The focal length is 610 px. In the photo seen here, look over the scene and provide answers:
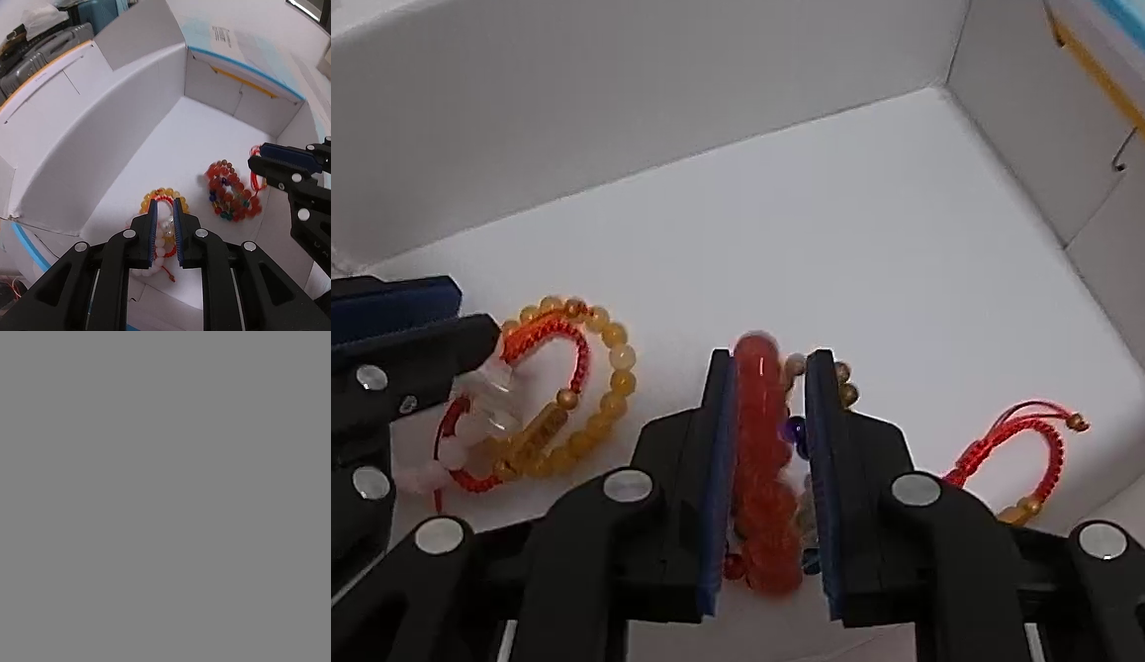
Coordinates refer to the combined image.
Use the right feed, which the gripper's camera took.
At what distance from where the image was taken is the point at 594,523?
0.256 feet

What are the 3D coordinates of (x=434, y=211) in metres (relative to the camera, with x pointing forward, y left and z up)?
(0.246, 0.136, 0.048)

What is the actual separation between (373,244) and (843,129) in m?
0.235

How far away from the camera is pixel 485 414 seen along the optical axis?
21.4 centimetres

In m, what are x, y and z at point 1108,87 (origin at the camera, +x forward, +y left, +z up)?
(0.189, -0.143, 0.088)

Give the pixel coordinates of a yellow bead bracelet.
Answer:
(613,379)

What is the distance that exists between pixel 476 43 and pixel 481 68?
0.012 meters

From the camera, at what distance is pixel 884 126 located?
0.286 metres

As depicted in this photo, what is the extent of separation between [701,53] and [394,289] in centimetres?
15.3

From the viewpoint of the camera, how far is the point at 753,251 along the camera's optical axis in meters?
0.260

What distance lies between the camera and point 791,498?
13.5cm

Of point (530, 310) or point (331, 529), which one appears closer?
point (331, 529)

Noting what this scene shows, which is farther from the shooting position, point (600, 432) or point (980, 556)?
point (600, 432)

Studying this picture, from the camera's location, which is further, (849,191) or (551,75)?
(849,191)

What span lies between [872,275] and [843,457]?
0.566 feet

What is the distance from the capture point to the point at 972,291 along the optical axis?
0.250 metres

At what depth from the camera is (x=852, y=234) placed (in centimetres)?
26.2

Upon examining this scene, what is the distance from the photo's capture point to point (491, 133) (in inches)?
8.71

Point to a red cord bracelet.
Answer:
[1018,448]
